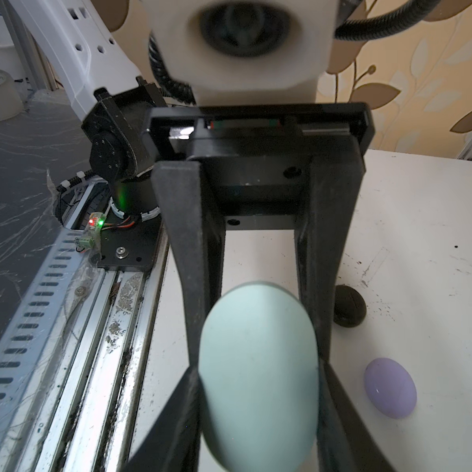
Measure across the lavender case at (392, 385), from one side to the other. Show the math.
True size ≈ 4.7 cm
Opposite edges: (372, 403), (408, 373)
Size in the image = √((408 − 372)² + (403 − 373)²) = 47 px
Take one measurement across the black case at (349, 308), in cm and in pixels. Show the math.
True size ≈ 4.5 cm
Opposite edges: (349, 327), (351, 287)
Size in the image = √((351 − 349)² + (327 − 287)²) = 40 px
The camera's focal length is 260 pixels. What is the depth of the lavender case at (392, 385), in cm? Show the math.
Distance = focal length × true size ÷ size in the image = 260 × 4.7 ÷ 47 = 26.0 cm
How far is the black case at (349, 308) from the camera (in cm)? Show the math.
Distance = focal length × true size ÷ size in the image = 260 × 4.5 ÷ 40 = 29.2 cm
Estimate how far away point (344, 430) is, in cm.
6.5
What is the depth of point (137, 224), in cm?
34.6
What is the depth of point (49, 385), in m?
0.23
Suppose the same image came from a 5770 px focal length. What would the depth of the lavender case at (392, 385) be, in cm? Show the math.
Distance = focal length × true size ÷ size in the image = 5770 × 4.7 ÷ 47 = 577.0 cm
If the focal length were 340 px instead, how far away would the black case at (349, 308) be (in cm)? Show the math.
Distance = focal length × true size ÷ size in the image = 340 × 4.5 ÷ 40 = 38.2 cm
